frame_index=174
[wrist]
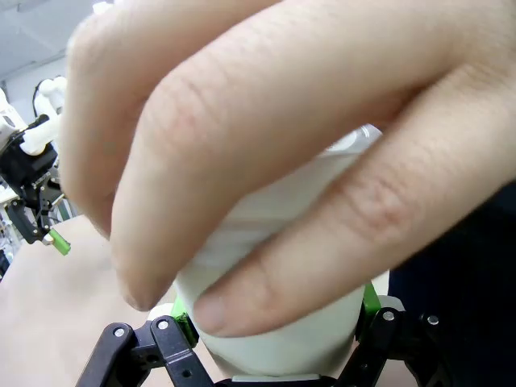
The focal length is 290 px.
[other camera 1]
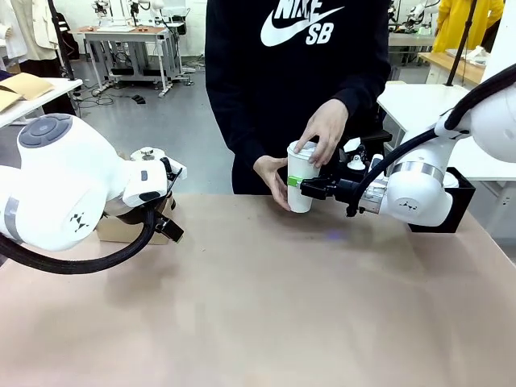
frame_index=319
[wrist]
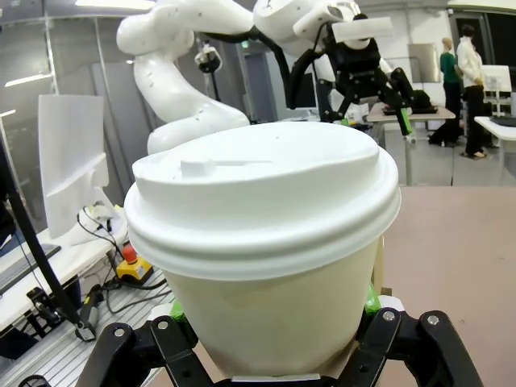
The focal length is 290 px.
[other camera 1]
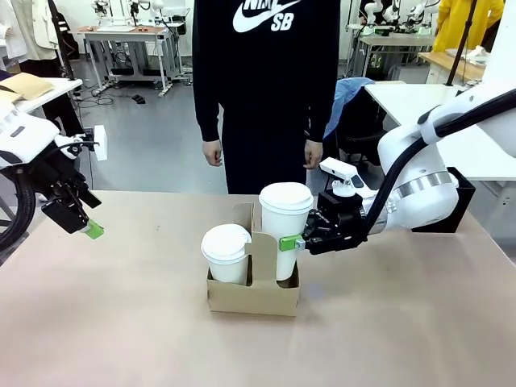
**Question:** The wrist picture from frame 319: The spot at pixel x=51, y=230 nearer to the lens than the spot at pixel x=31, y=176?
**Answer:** yes

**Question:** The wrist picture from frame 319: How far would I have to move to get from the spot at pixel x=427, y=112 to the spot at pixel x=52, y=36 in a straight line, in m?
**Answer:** 3.80 meters

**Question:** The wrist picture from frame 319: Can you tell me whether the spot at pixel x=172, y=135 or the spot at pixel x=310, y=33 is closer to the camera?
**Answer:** the spot at pixel x=310, y=33

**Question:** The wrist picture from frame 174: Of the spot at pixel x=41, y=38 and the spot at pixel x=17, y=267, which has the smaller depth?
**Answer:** the spot at pixel x=17, y=267

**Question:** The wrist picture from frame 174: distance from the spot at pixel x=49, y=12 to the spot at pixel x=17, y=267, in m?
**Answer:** 3.69 meters

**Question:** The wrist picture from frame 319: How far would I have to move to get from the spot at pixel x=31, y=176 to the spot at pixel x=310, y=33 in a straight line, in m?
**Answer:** 3.22 meters

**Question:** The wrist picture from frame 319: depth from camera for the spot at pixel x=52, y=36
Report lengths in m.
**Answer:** 2.41 meters

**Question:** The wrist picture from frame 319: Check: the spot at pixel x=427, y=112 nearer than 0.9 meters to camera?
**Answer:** no

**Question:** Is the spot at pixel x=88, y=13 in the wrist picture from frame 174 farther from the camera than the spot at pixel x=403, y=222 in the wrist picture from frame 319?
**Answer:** yes

